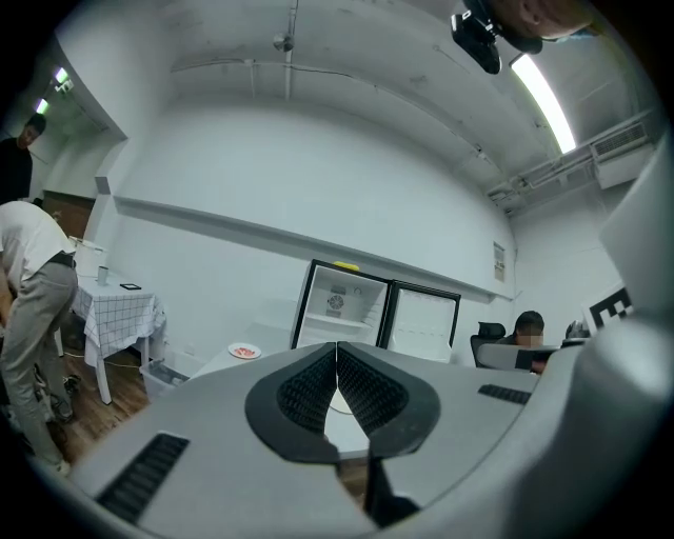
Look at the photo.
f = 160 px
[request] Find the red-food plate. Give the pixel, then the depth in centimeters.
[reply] x=243, y=352, 61.5 centimeters
